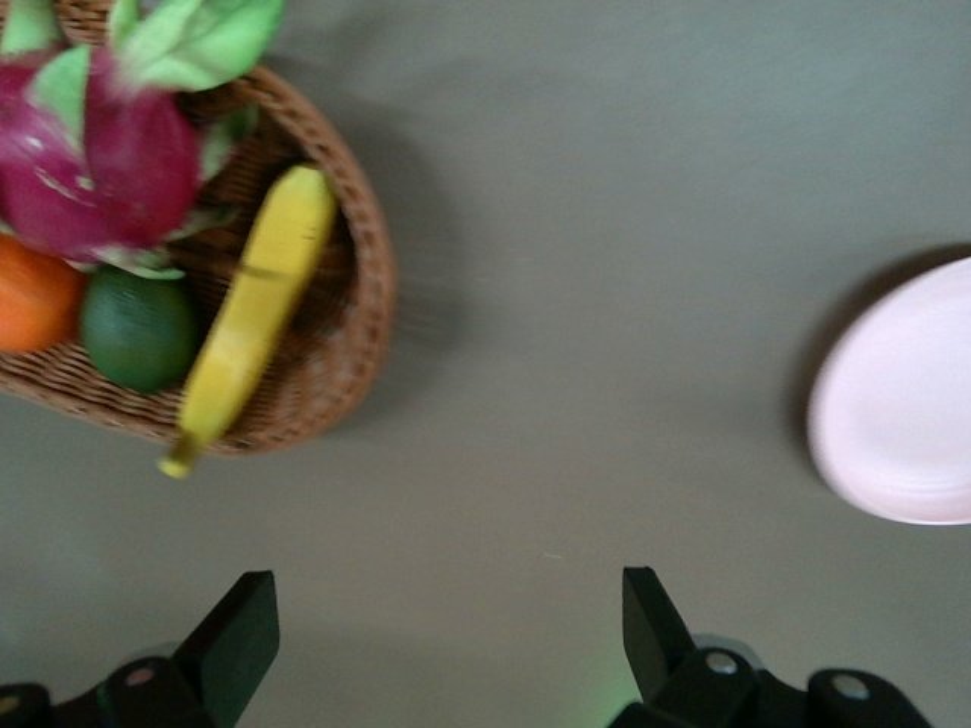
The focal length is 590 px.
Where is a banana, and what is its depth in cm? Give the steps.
Pixel: (298, 213)
Edges: (186, 474), (316, 170)
Size in pixels = sqrt((316 - 186)^2 + (474 - 170)^2) = 331 px
True size: about 18.8 cm
Depth = focal length * true size / size in pixels = 590 * 18.8 / 331 = 33.5 cm
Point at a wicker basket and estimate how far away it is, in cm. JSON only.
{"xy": [331, 352], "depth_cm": 37.4}
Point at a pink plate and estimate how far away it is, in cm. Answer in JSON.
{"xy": [891, 393], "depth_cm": 38.9}
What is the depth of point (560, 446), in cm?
43.5
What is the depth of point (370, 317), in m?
0.33
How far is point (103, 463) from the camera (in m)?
0.47
